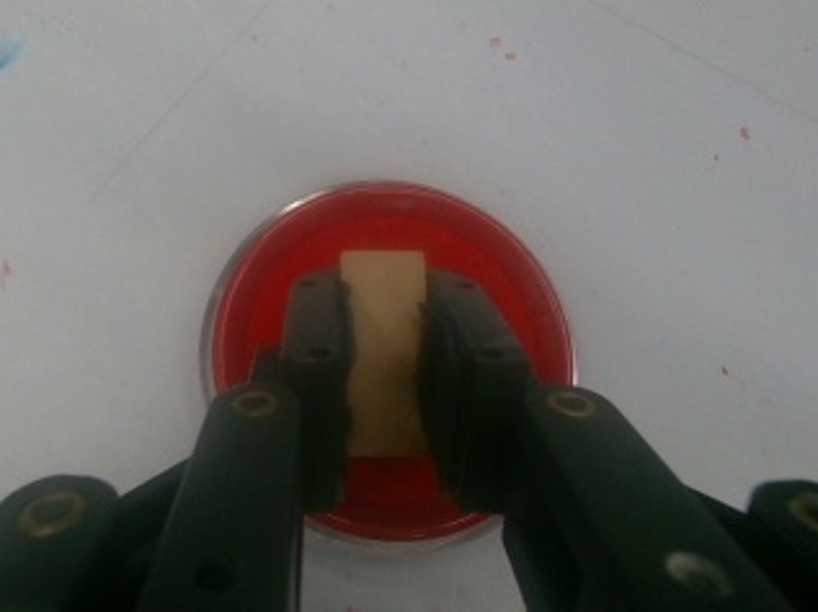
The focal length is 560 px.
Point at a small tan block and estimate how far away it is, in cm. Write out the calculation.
Location: (383, 347)
Endpoints: (381, 250), (386, 454)
Apparent size = √((386 − 381)² + (454 − 250)²) = 204 px
True size ≈ 3.4 cm
Distance from the camera = focal length × true size ÷ apparent size = 560 × 3.4 ÷ 204 = 9.3 cm
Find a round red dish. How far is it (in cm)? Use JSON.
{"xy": [525, 313], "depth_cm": 12.1}
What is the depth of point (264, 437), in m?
0.065
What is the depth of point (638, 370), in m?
0.136
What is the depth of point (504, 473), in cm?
7.7
